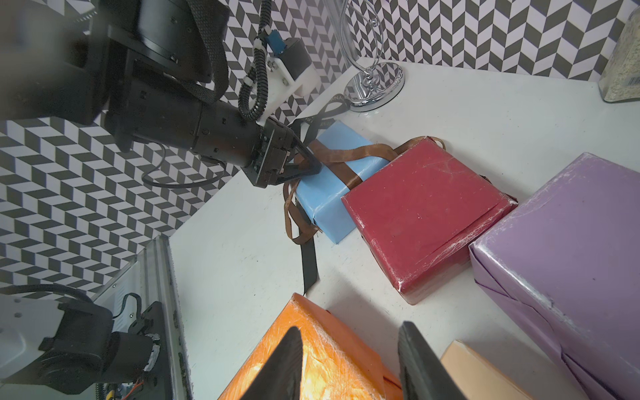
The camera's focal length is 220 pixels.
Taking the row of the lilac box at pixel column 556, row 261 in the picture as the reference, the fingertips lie below it.
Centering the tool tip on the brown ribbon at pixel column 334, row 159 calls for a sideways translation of 0.3 cm left.
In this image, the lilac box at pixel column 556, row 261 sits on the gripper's right.
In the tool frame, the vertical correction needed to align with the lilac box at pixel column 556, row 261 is 2.1 cm down.
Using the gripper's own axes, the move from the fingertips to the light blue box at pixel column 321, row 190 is 2.2 cm left, 3.3 cm down and 22.7 cm forward.
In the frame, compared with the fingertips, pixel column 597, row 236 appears higher.
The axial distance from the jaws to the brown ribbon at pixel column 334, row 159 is 26.7 cm.
